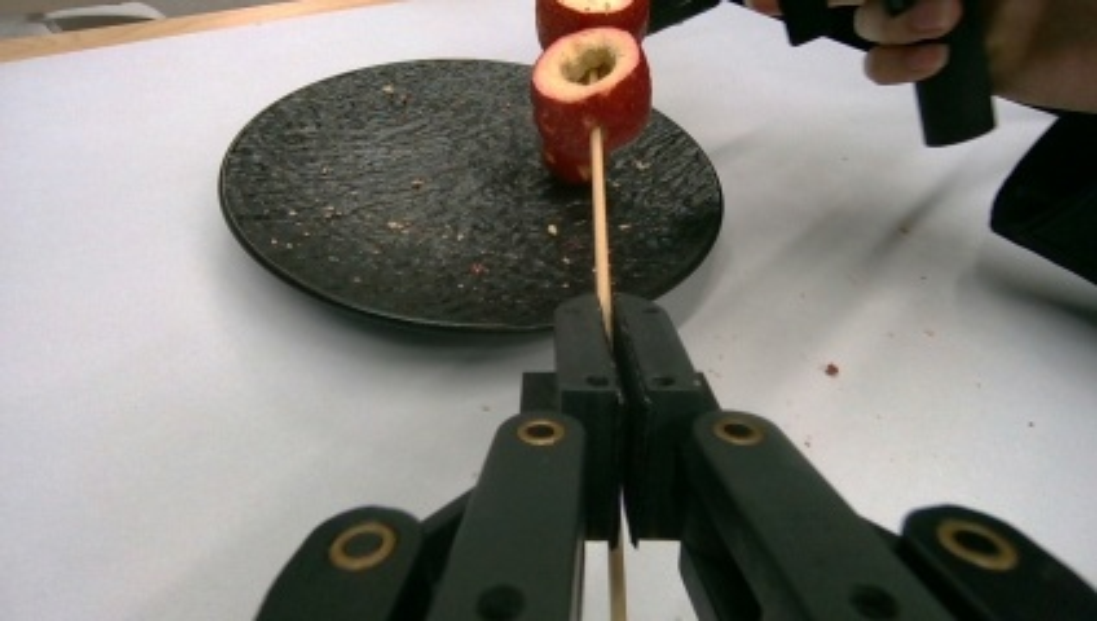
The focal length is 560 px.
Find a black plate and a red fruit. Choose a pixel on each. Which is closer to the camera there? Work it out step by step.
Black plate: at (394, 200), depth ~ 23.8 cm
Red fruit: at (591, 73), depth ~ 18.3 cm
Comparison: 18.3 < 23.8
Closer: red fruit
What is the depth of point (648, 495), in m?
0.08
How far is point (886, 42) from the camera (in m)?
0.22
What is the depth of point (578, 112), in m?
0.17
